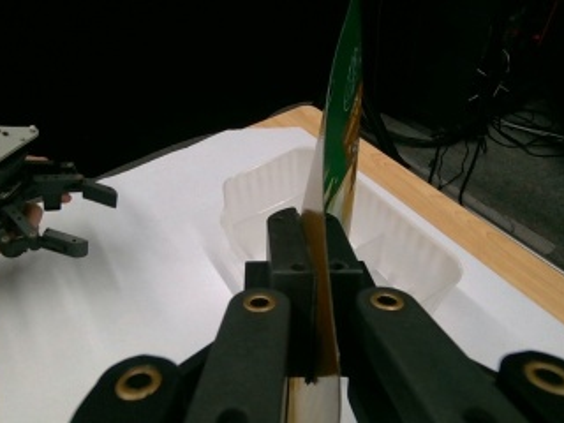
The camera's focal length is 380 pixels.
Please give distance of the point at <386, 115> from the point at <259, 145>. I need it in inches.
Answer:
59.6 in.
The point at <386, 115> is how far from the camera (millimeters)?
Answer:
1976 mm.
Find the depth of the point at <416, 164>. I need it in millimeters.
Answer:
1667 mm.
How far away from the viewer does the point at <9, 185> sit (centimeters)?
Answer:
36.7 cm.
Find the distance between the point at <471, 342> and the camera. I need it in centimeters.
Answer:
38.1 cm.
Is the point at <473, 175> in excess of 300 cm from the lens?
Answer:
No.
